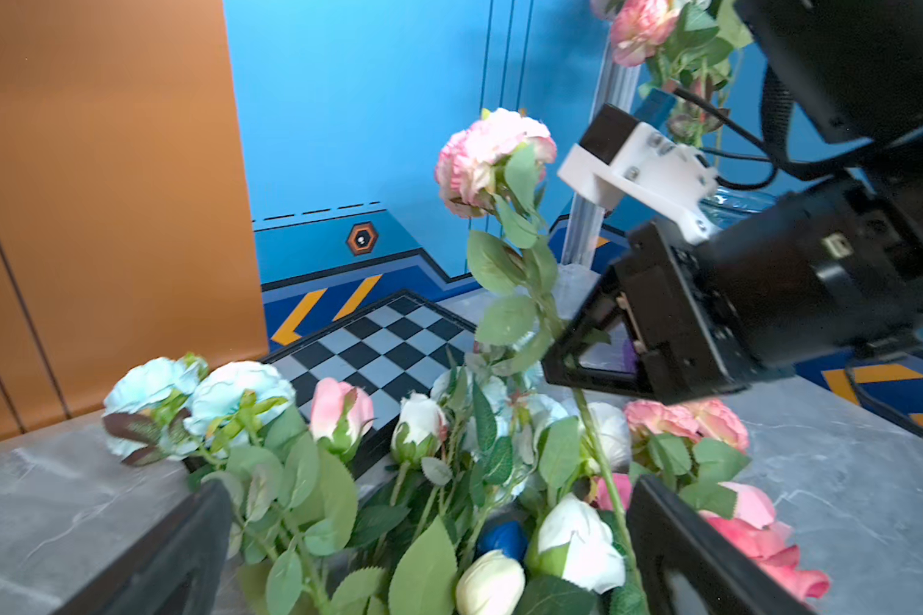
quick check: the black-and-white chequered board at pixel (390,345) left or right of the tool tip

Confirmed: left.

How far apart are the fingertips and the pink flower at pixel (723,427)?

The fingertips are 38.9cm from the pink flower at pixel (723,427).

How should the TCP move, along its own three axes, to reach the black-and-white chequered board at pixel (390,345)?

In the gripper frame, the offset from the fingertips to the black-and-white chequered board at pixel (390,345) is 4.9cm left, 20.1cm down and 32.0cm forward.

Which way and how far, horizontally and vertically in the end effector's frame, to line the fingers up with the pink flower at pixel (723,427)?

To center the pink flower at pixel (723,427) on the tool axis, the gripper moves 26.2cm right and 20.0cm down.

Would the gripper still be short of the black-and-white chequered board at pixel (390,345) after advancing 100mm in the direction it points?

Yes.

